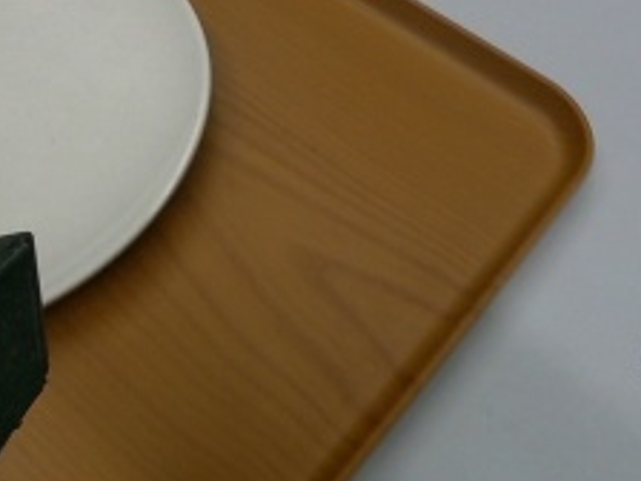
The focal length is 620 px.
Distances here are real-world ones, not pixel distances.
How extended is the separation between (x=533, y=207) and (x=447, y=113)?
0.052 m

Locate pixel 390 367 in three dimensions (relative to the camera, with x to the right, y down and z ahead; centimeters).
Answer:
(2.2, 4.1, 20.4)

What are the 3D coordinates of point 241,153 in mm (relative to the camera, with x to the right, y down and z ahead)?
(-31, -34, 240)

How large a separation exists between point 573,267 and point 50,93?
0.214 meters

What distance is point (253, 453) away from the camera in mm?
189

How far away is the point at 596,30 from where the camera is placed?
289 mm

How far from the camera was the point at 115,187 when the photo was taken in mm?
224

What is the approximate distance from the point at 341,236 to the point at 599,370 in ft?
0.316

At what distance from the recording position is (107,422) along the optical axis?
0.191 metres

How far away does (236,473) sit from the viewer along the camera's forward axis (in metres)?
0.186

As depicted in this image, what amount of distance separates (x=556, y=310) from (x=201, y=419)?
4.94 inches

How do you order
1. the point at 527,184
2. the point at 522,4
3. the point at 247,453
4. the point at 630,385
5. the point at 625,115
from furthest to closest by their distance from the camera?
1. the point at 522,4
2. the point at 625,115
3. the point at 527,184
4. the point at 630,385
5. the point at 247,453

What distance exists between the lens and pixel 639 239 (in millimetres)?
236

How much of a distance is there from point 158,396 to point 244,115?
0.115 m

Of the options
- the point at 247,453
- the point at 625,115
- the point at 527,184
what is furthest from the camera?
the point at 625,115

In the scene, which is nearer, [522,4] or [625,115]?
[625,115]

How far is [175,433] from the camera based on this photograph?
19.0cm

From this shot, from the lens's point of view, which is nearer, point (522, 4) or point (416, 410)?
point (416, 410)

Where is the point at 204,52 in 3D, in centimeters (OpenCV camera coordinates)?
(-4.6, -7.5, 24.3)

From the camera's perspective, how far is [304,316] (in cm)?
21.1

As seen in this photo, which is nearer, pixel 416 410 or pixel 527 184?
pixel 416 410

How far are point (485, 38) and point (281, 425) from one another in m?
0.194

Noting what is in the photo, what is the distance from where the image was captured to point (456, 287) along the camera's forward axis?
219mm
